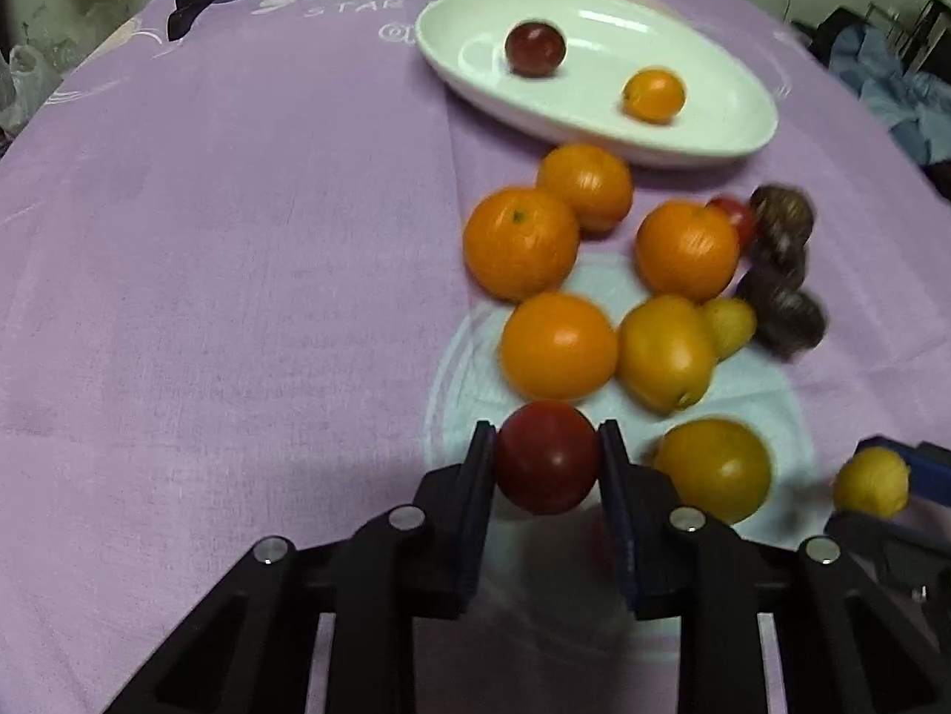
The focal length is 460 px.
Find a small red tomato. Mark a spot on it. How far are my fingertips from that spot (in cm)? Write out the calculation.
Where the fingertips would meet: pixel (542, 436), depth ≈ 13.1 cm
Small red tomato: pixel (546, 447), depth ≈ 10.7 cm
Forward = object depth - fingertip depth = 10.7 - 13.1 = -2.4 cm
Right of the fingertips ≈ 0.1 cm
Down from the fingertips ≈ -0.4 cm
Straight-line distance = √(forward² + right² + down²) = √((-2.4)² + 0.1² + (-0.4)²) = 2.4 cm
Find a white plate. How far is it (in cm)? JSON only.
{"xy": [727, 119], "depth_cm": 29.3}
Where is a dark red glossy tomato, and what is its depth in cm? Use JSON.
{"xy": [534, 49], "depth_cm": 24.7}
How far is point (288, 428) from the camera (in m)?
0.133
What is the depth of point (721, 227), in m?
0.179
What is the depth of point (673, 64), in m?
0.331
